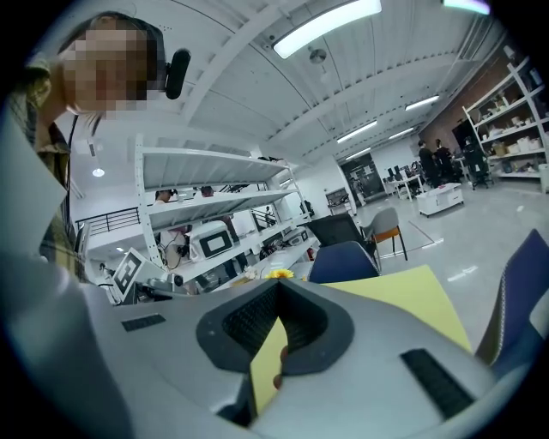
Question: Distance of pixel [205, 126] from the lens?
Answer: 1.54 metres.

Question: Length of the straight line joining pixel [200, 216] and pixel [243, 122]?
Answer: 1.80 metres.

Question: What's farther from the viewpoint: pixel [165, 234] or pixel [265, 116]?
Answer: Pixel [265, 116].

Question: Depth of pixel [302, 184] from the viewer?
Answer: 5.23 metres.

